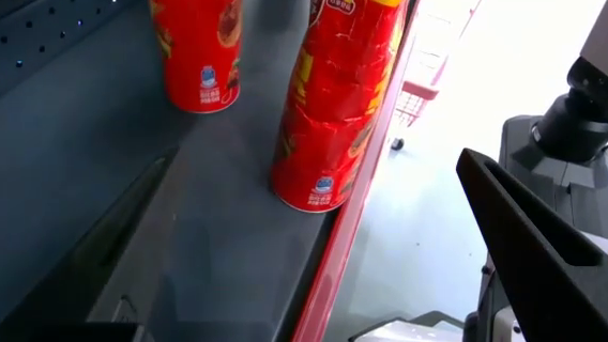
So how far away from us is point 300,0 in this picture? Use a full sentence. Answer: Point 300,0 lies at roughly 43.3 cm from the camera.
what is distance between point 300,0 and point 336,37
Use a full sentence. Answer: The distance of point 300,0 from point 336,37 is about 31.0 cm.
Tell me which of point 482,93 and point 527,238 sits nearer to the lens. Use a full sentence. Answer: Of the two, point 482,93 and point 527,238, the one nearest the camera is point 527,238.
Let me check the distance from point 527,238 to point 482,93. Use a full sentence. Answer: The segment joining point 527,238 and point 482,93 has a length of 213.6 cm.
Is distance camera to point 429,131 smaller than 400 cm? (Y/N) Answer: Y
